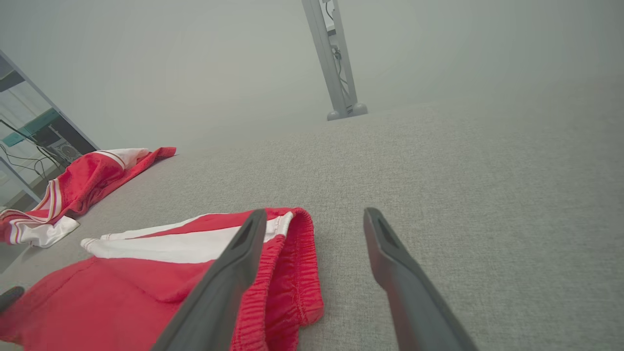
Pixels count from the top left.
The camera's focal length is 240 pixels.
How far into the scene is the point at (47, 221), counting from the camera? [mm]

roughly 398 millimetres

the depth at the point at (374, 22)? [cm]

roughly 53.5 centimetres

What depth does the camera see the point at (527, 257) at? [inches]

roughly 6.0 inches

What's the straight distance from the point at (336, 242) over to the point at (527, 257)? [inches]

roughly 5.1 inches

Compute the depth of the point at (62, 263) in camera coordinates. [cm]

roughly 32.6 centimetres

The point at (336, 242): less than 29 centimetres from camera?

yep

